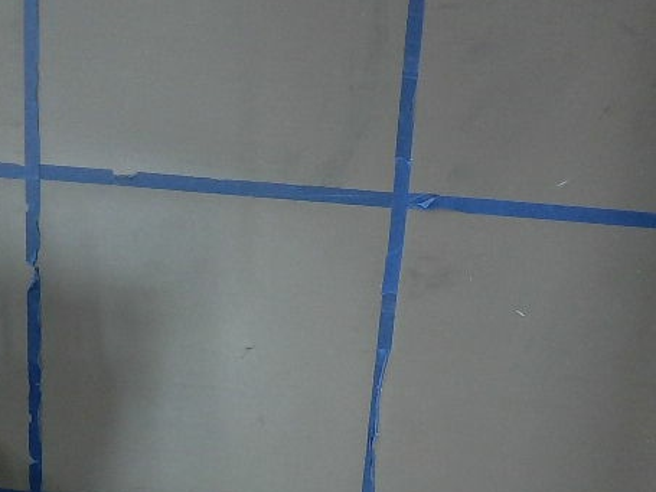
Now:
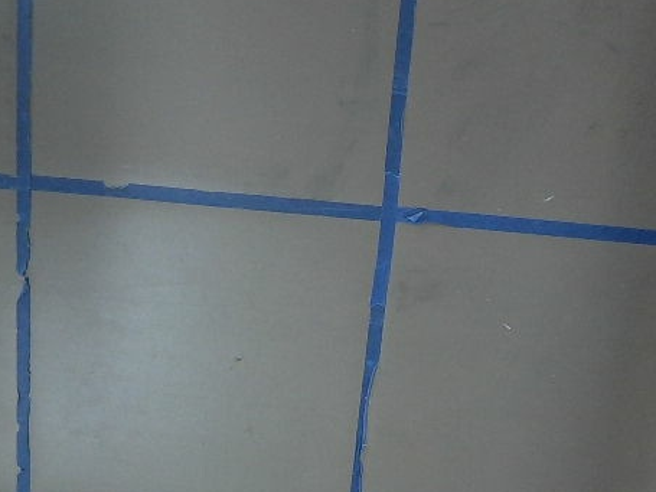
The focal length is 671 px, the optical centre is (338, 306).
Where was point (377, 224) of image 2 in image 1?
[388, 210]
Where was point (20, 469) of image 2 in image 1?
[33, 460]
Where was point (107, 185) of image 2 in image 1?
[116, 174]
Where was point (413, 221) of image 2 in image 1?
[424, 207]
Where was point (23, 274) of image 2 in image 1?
[33, 264]
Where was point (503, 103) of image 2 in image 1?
[516, 86]
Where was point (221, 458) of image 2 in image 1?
[232, 447]
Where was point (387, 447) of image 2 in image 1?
[399, 437]
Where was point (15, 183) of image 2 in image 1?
[23, 173]
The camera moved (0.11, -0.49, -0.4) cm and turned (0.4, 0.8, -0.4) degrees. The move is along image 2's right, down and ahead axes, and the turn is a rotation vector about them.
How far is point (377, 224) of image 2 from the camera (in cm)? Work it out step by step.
In image 1: (388, 210)
Lens distortion: small
With the camera's turn undone = (388, 210) rotated by (-0.4, -0.8, 0.4) degrees = (379, 215)
Shift in y = 215 - 224 = -9 px, too small to triangulate
Estimated depth ~ 44.3 cm
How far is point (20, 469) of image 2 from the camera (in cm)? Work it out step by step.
In image 1: (33, 460)
Lens distortion: small
With the camera's turn undone = (33, 460) rotated by (-0.4, -0.8, 0.4) degrees = (20, 464)
Shift in y = 464 - 469 = -5 px, too small to triangulate
Estimated depth ~ 48.9 cm
